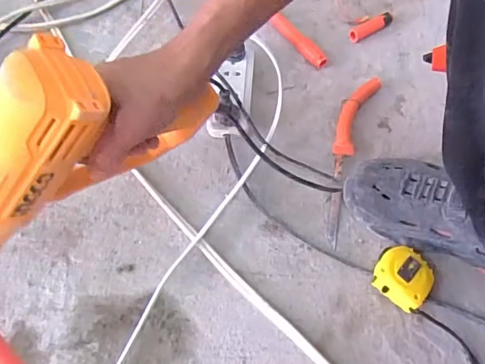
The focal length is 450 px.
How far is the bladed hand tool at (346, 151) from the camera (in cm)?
63.9
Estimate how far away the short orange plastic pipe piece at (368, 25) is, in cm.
74.4
